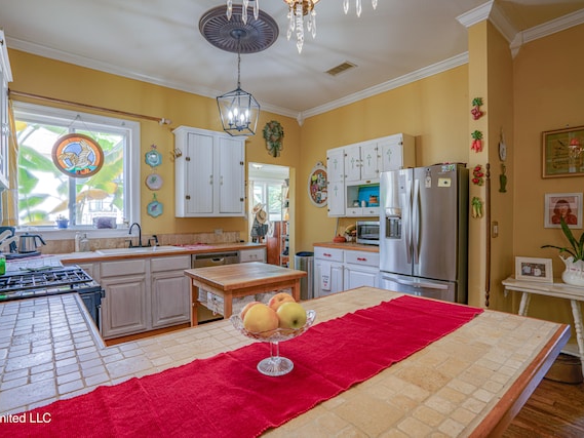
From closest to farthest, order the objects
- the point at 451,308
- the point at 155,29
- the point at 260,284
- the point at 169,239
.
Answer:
the point at 451,308
the point at 260,284
the point at 155,29
the point at 169,239

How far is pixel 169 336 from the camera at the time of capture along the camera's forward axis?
1.06 metres

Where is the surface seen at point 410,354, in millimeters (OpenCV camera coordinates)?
(344, 395, 924)

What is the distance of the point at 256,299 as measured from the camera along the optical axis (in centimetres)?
253

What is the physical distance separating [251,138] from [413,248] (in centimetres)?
288

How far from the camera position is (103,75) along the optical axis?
11.6 feet

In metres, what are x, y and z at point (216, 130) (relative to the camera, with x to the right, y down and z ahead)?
(-1.05, -1.22, 4.35)

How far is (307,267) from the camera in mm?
4635

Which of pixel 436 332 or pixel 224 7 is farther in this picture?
pixel 224 7

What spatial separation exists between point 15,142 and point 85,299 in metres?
2.47

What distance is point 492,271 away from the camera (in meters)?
2.67

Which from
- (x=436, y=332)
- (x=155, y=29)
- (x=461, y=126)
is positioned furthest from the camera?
(x=461, y=126)

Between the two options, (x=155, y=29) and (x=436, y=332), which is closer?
(x=436, y=332)

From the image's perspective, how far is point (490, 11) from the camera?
2547 millimetres

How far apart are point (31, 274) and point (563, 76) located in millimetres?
4354

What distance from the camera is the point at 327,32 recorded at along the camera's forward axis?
9.53ft

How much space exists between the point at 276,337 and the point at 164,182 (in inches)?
143

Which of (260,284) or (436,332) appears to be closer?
(436,332)

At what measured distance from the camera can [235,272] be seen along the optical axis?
7.84 ft

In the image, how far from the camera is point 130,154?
12.2 ft

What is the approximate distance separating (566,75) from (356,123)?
225 centimetres

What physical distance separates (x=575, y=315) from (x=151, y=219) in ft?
13.7

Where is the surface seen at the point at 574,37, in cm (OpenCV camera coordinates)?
(242, -156, 273)
